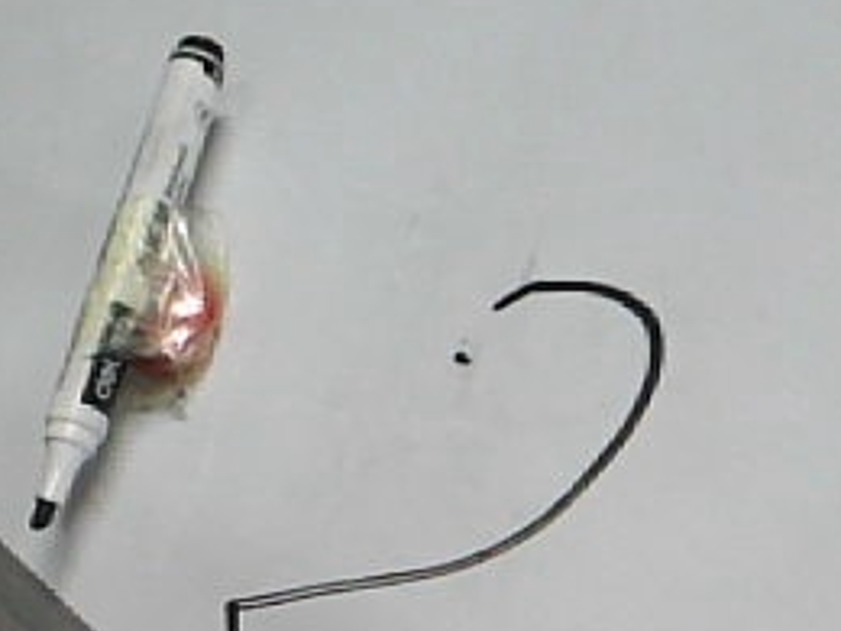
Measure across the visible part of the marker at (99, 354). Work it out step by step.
True span ~ 13.1 cm
Edges: (41, 528), (206, 40)
Span in the image = sqrt((206 - 41)**2 + (528 - 40)**2) = 515 px
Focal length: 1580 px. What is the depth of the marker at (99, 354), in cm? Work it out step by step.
Distance = focal length * true span / span in the image = 1580 * 13.1 / 515 = 40.2 cm
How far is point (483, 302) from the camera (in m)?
0.340
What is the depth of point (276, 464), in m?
0.355
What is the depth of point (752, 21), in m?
0.329
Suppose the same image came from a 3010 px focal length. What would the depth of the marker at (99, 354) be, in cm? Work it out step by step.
Distance = focal length * true span / span in the image = 3010 * 13.1 / 515 = 76.6 cm
